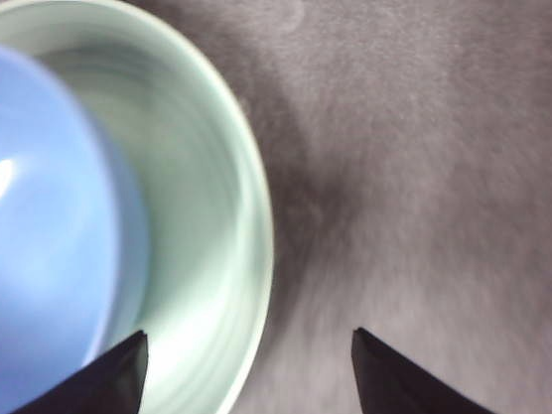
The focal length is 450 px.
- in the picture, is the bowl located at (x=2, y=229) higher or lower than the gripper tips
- higher
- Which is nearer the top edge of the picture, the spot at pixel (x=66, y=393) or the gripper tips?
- the gripper tips
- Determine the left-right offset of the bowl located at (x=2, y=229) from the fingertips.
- left by 0.113 metres
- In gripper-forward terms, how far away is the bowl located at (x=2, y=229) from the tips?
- about 0.089 metres
